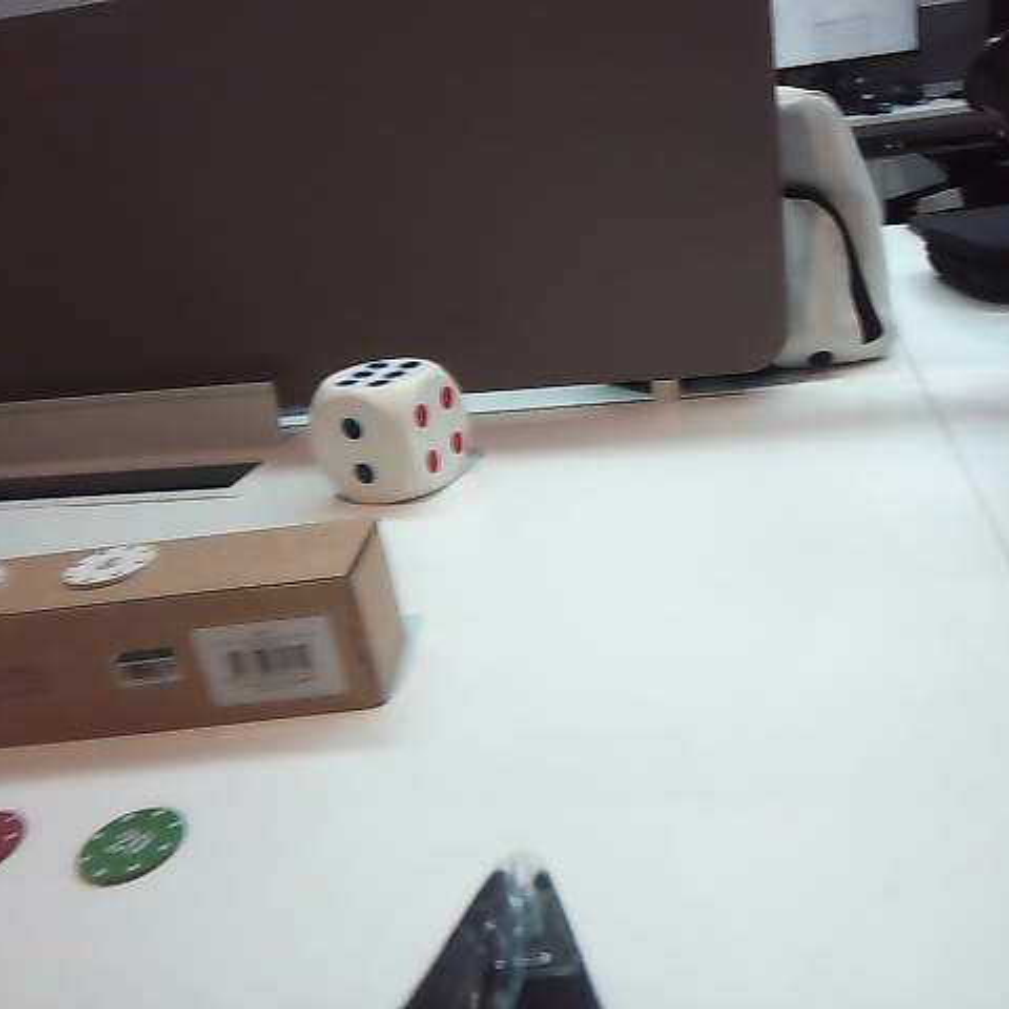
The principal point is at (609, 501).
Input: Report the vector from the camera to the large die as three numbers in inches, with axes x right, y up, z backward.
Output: (-5.7, 2.0, -24.7)
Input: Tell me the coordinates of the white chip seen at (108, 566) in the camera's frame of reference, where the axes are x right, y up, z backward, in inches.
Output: (-9.1, -1.2, -17.4)
